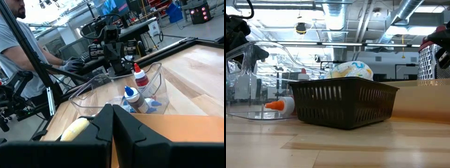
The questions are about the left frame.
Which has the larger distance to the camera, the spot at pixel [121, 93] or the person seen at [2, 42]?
The person seen at [2, 42]

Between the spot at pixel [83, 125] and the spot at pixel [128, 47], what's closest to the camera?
The spot at pixel [83, 125]

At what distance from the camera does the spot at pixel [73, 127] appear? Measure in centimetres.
About 33.3 cm

